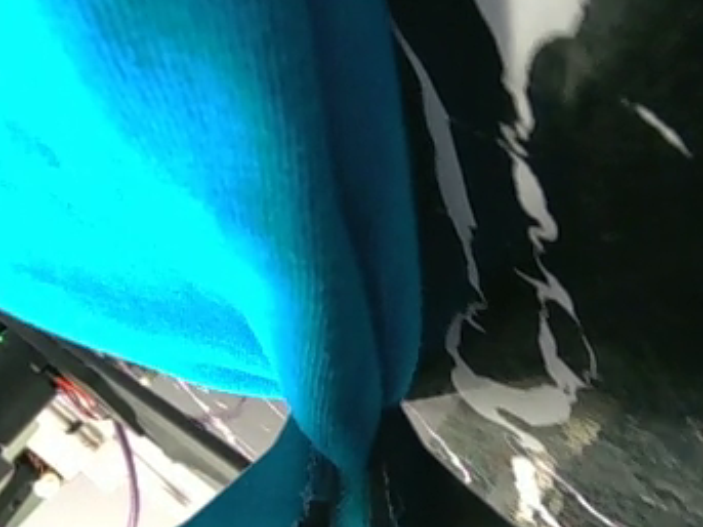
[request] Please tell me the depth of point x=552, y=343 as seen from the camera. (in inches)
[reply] 3.7
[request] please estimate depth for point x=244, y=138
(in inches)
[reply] 3.0
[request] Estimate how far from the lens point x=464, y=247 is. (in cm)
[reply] 9.0
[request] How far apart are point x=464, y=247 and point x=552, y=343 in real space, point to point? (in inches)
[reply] 0.6
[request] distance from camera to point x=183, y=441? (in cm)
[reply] 43.7
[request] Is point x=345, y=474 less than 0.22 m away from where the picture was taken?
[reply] yep
